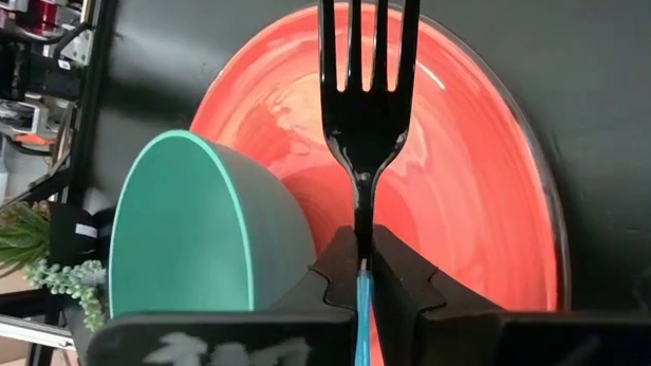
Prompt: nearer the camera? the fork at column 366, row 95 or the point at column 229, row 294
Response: The fork at column 366, row 95 is nearer.

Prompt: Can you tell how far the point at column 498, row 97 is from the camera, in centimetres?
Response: 12.8 cm, roughly.

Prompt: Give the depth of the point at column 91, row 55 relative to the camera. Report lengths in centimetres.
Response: I'd say 49.5 cm.

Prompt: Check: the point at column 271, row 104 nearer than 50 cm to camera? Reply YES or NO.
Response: YES

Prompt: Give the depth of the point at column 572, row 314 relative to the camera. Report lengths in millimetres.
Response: Depth: 35 mm.

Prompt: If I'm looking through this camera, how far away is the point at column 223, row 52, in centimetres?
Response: The camera is 29.2 cm from the point at column 223, row 52.

